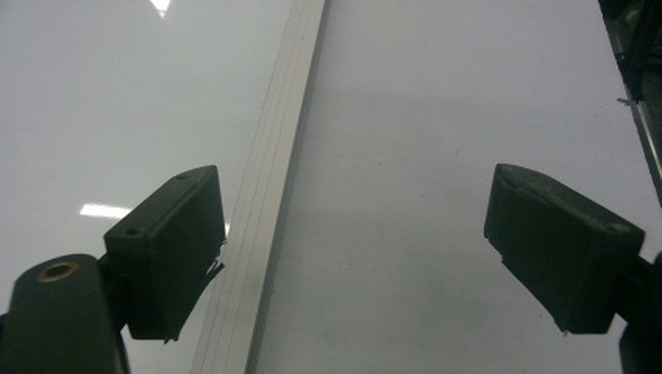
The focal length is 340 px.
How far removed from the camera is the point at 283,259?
0.12 m

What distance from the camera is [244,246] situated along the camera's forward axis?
0.383 feet

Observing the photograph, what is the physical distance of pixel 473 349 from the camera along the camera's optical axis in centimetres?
10.8

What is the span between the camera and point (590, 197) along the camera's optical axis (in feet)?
0.42

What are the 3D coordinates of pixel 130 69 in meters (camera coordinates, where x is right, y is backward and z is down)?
(-0.097, -0.164, -0.057)

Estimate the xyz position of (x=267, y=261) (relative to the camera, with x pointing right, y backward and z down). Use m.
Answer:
(-0.021, -0.114, 0.025)

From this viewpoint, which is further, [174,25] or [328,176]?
[174,25]

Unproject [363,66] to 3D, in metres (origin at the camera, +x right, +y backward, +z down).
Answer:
(0.016, -0.162, -0.058)

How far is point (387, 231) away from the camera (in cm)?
12.6

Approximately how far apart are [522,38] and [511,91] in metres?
0.04

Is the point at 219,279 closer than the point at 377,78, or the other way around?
the point at 219,279

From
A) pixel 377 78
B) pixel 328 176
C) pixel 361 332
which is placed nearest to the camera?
pixel 361 332

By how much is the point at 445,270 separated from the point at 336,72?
0.10 meters

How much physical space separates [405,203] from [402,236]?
0.043 ft

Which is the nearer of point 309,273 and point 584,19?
point 309,273

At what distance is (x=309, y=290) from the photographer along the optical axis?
0.387ft

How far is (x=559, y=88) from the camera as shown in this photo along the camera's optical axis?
0.503ft

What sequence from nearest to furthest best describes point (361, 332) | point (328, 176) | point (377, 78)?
point (361, 332) → point (328, 176) → point (377, 78)

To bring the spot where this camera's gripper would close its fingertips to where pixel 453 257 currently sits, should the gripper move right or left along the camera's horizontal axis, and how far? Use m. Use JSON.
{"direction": "right", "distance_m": 0.035}

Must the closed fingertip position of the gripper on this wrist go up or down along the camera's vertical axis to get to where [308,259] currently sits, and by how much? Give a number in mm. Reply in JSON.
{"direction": "down", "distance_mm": 20}

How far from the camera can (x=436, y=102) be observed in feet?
0.50

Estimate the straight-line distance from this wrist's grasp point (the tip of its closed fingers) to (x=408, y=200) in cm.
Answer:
2.9

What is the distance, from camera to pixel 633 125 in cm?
14.3

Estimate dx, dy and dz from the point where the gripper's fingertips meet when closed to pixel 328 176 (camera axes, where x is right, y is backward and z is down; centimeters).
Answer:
(-1.0, -2.5, -1.0)

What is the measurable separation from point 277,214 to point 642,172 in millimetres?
144

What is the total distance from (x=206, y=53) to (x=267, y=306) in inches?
4.93

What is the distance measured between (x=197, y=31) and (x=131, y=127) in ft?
0.20
